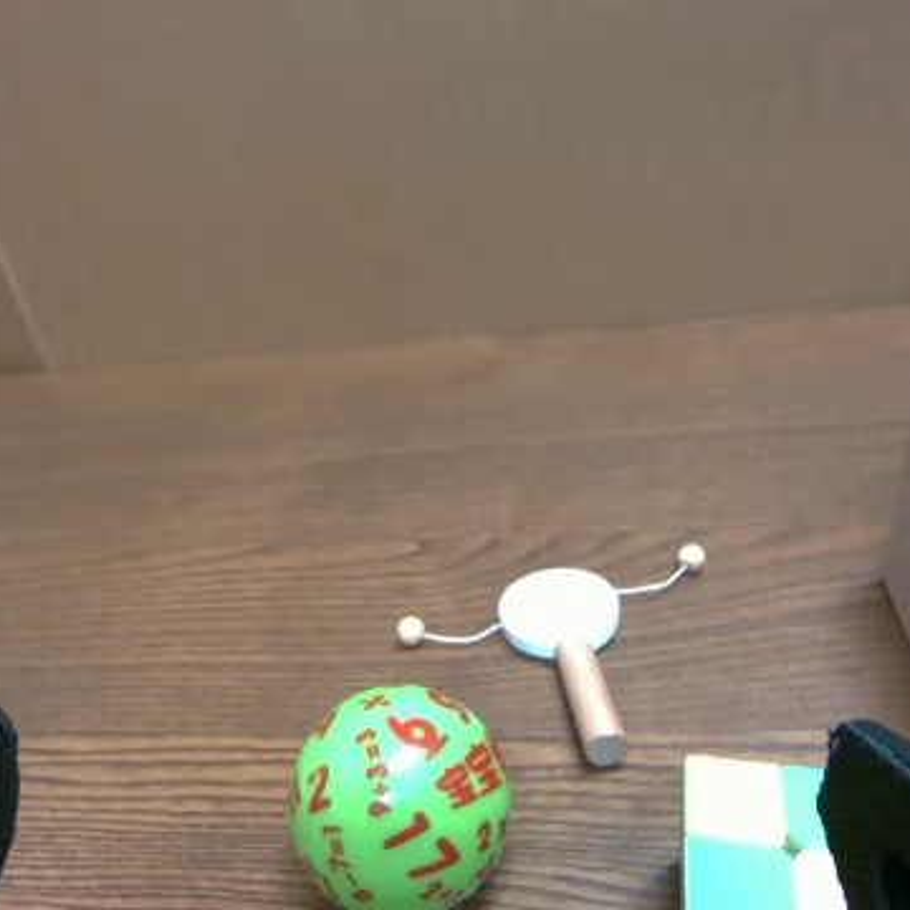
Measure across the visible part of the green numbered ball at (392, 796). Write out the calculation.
Real size ~ 6.1 cm
Opposite edges: (291, 796), (509, 796)
Size in the image = 509 - 291 = 218 px
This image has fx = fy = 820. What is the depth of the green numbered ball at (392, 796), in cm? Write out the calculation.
Distance from the camera = focal length * real size / size in the image = 820 * 6.1 / 218 = 22.9 cm
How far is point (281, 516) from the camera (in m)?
0.445
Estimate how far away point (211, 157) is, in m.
0.562
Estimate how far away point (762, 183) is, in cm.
53.6
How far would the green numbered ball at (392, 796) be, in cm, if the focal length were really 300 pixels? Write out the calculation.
Distance from the camera = focal length * real size / size in the image = 300 * 6.1 / 218 = 8.4 cm
